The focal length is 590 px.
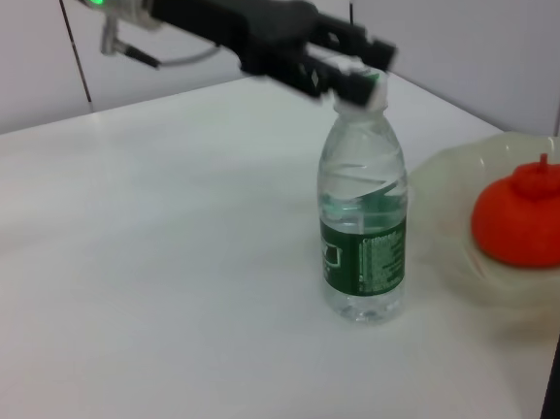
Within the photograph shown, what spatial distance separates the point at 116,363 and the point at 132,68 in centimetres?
52.8

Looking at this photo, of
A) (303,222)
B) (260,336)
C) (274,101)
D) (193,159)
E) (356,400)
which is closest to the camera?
(356,400)

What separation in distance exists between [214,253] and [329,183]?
178mm

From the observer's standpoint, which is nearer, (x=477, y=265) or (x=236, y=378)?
(x=236, y=378)

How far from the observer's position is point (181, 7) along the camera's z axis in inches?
15.74

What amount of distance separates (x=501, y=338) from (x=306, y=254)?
0.562ft

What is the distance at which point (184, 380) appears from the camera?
0.403 m

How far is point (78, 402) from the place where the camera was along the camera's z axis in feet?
1.300

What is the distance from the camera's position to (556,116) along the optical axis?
593 mm

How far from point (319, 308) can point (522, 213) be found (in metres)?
0.168

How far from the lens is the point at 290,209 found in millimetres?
571

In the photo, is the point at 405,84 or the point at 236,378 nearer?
the point at 236,378

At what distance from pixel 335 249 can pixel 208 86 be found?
54.0 cm

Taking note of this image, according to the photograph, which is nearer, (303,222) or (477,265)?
(477,265)

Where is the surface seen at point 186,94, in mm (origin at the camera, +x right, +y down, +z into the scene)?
(-136, -168, 857)

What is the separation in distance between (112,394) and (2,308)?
150mm

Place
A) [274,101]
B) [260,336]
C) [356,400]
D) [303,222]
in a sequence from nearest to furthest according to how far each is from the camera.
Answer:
[356,400]
[260,336]
[303,222]
[274,101]

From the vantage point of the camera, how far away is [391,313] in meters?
0.433

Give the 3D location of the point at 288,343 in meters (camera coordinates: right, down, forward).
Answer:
(0.006, 0.096, 0.423)

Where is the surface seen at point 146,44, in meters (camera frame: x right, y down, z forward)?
(-0.187, -0.232, 0.824)

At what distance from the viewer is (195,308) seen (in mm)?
464

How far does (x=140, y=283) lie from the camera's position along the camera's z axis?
1.628 ft

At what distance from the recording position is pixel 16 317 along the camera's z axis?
47.5cm
